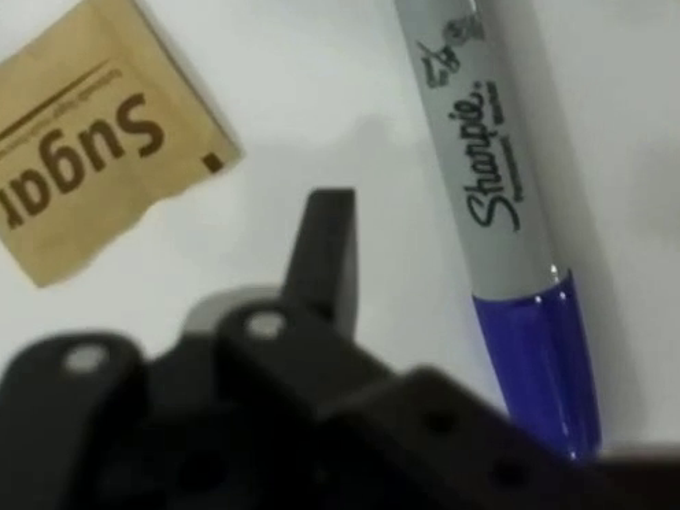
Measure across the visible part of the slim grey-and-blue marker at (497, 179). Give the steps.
True span: about 1.8 cm
Edge pixels: (449, 193), (530, 170)
Apparent span = sqrt((530 - 449)^2 + (193 - 170)^2) = 84 px
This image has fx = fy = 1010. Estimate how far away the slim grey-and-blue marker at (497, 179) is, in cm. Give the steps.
Depth = focal length * true span / apparent span = 1010 * 1.8 / 84 = 21.6 cm
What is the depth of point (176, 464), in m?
0.113
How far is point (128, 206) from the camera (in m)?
0.231
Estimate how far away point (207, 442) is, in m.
0.113
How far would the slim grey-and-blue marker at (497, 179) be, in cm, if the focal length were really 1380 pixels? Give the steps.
Depth = focal length * true span / apparent span = 1380 * 1.8 / 84 = 29.6 cm
